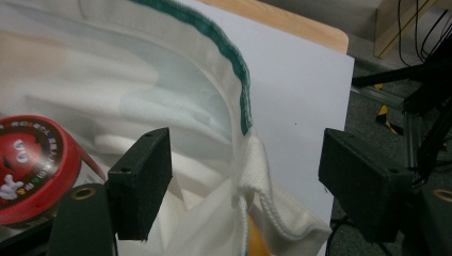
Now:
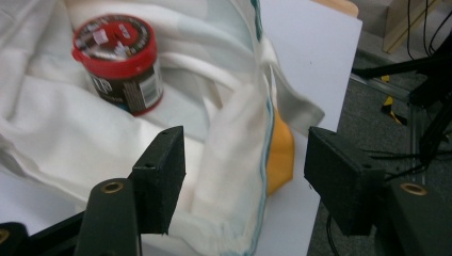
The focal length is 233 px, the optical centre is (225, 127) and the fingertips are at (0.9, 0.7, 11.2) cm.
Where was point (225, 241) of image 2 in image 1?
out of view
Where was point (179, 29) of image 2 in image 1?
[122, 114]
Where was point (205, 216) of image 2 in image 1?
out of view
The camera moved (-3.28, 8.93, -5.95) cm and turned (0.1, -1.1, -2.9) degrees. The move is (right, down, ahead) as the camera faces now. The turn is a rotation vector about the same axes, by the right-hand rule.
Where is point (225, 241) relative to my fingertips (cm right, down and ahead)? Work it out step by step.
In image 1: out of view, so can't triangulate
Estimated depth: about 15.6 cm
Right of the camera = (x - centre x) * depth / focal length = (225 - 225) * 15.6 / 233 = 0.0 cm
Down from the camera = (y - centre y) * depth / focal length = (241 - 127) * 15.6 / 233 = 7.6 cm
Offset = (right, down, depth) - fingertips = (0.0, 7.6, 15.6) - (0.9, 0.7, 11.2) = (-0.9, 6.9, 4.4) cm
Is that point where the fingertips would close? no
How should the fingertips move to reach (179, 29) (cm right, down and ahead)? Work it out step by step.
In image 1: (122, 114)
Lens distortion: small
Corrected for the turn = (122, 114) rotated by (-0.1, 1.1, 2.9) degrees = (128, 109)
Disparity in y = 109 - 29 = 80 px
Pixels from centre = 109 - 127 = -18 px
Depth = (focal length * move down - pixels from centre * move ahead) / disparity = (233 * 8.93 - (-18) * (-5.95)) / 80 = (2080.69 - 107.1) / 80 = 1973.59 / 80 = 24.7 cm
Right of the camera: about -4.9 cm
Down from the camera: about -10.5 cm
Offset = (right, down, depth) - fingertips = (-4.9, -10.5, 24.7) - (0.9, 0.7, 11.2) = (-5.8, -11.2, 13.5) cm
Is that point where the fingertips would close? no
